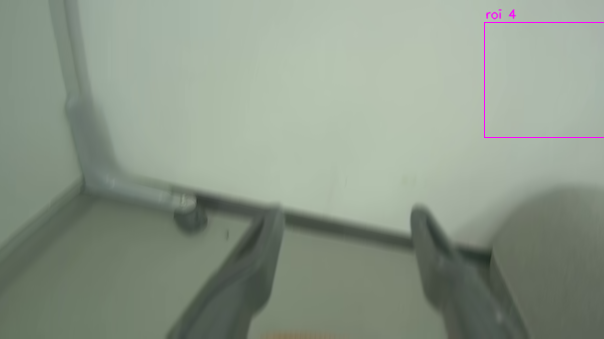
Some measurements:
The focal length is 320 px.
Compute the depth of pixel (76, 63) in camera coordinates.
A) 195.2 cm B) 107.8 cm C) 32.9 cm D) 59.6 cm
D
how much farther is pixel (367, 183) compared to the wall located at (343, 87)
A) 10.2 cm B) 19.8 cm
A
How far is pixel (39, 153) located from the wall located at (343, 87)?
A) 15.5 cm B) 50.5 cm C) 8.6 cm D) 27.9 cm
B
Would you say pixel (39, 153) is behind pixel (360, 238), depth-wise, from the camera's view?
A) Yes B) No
B
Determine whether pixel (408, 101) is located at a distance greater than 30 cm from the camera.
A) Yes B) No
A
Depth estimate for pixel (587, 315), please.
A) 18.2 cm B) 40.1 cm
B
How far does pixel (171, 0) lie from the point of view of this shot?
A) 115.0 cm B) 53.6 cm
B
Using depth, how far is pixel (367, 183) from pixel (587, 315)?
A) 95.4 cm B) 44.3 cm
B
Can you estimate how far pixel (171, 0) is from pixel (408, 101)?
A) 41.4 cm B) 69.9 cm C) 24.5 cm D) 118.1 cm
A
